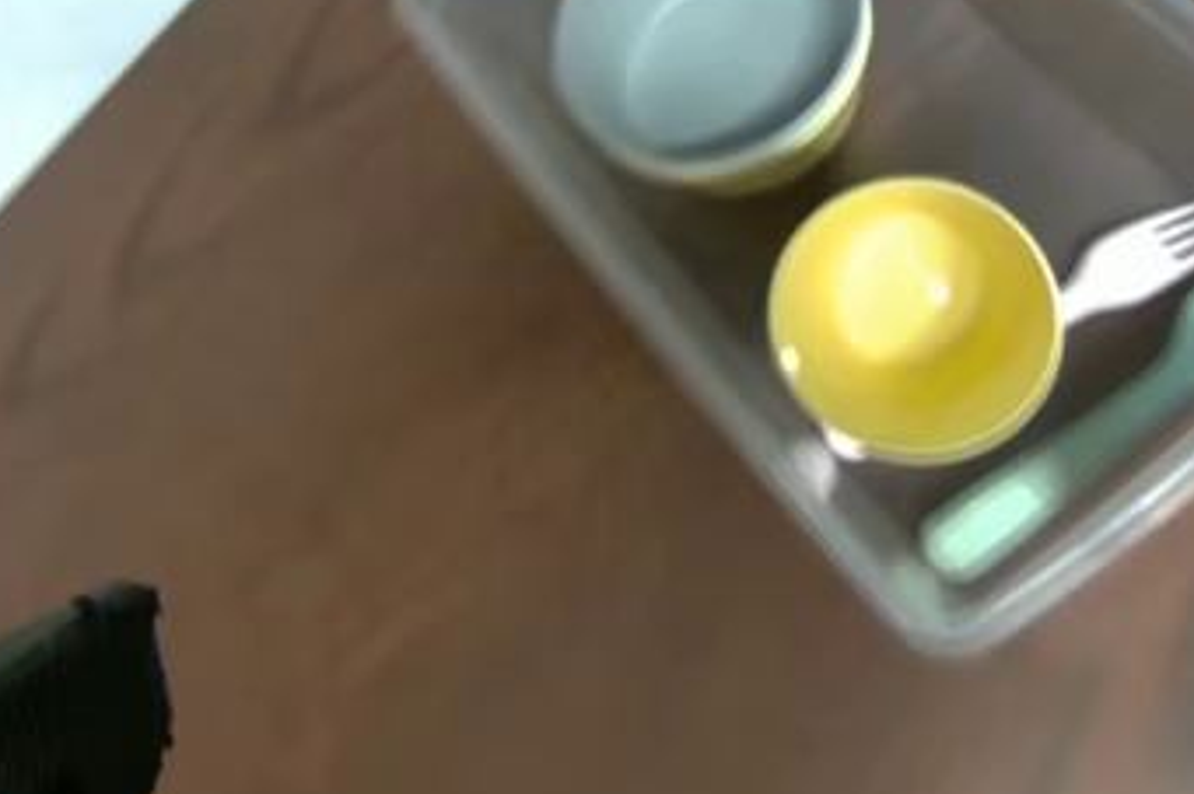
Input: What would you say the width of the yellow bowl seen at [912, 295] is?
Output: About 9.2cm
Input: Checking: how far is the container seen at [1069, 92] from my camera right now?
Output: About 44.8cm
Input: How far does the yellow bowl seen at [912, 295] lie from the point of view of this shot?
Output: About 39.5cm
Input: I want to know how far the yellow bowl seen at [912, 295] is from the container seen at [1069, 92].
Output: About 11.9cm
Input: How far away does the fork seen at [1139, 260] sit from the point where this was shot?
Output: About 41.6cm
